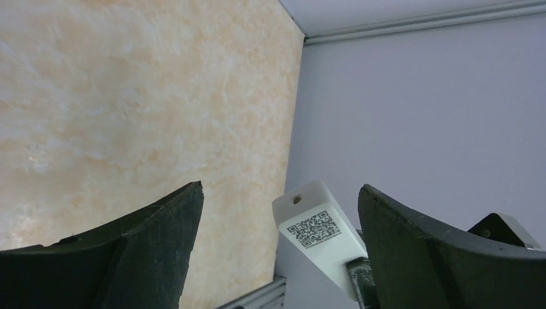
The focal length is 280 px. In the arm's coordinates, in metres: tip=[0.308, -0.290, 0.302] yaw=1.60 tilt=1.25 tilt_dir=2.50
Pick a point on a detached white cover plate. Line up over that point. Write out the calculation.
Detached white cover plate: at (311, 220)
Where the gripper would land: (36, 168)
Error right in the image ≈ 0.018 m
Error up in the image ≈ -0.019 m
Image right, in the arm's axes = (cos(yaw), sin(yaw)) = (cos(1.60), sin(1.60)) = (-0.029, 1.000)
Image up, in the arm's axes = (-sin(yaw), cos(yaw)) = (-1.000, -0.029)
Move = error right × image right + error up × image up = 0.018 × (-0.029, 1.000) + (-0.019) × (-1.000, -0.029) = (0.018, 0.019) m
New position = tip + move = (0.308, -0.290) + (0.018, 0.019) = (0.326, -0.271) m
Distance to move = √(0.018² + 0.019²) = 0.026 m
Lined up to begin with (within 0.02 m)? 0.026 ≥ 0.02, so no
